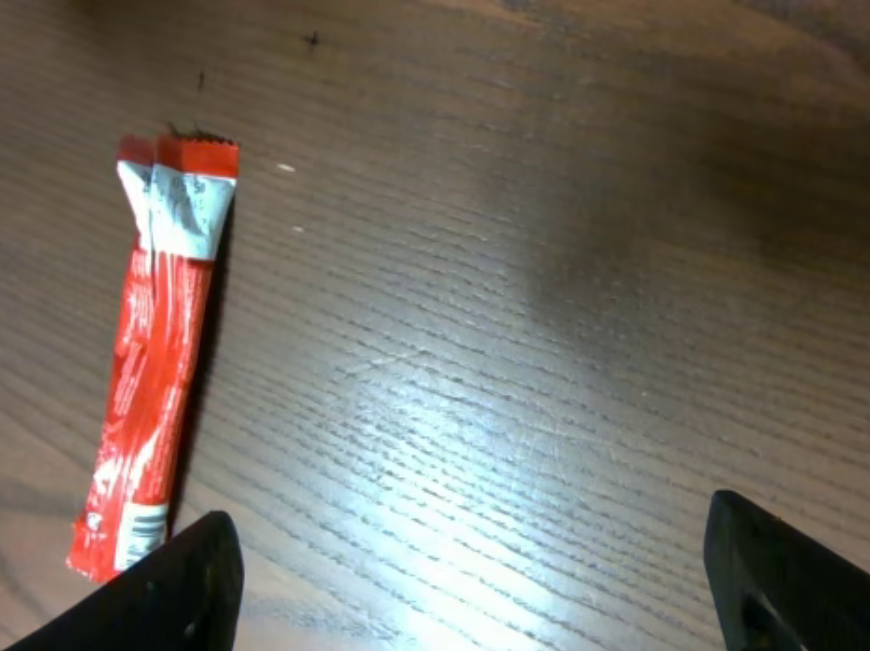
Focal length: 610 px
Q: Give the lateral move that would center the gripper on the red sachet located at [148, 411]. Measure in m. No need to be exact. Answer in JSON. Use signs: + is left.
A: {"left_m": 0.10}
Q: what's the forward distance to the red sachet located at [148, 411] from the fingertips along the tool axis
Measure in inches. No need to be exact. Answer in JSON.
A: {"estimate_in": 4}
